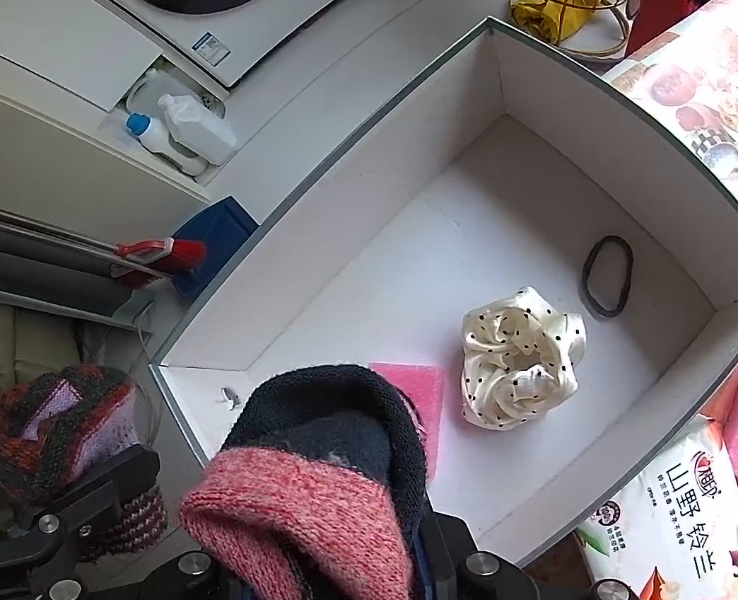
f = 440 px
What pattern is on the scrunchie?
Small dark polka dots.
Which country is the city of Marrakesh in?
Marrakesh is in Morocco.
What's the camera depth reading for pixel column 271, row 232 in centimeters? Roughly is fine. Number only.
23
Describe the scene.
An open white box with a grey rim holds a pale fabric scrunchie, a thin dark loop and a flat pink piece. A navy and pink knitted item is in the foreground near black gripper parts. Around the box are white bottles, a blue dustpan with a red brush, another knitted item and a printed tissue pack.
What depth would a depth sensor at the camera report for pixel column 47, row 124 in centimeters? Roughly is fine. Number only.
65
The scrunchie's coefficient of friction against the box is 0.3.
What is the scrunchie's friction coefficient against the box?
The scrunchie's coefficient of friction against the box is 0.3.
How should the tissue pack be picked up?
Grip it gently so the soft pack isn't crushed or torn.
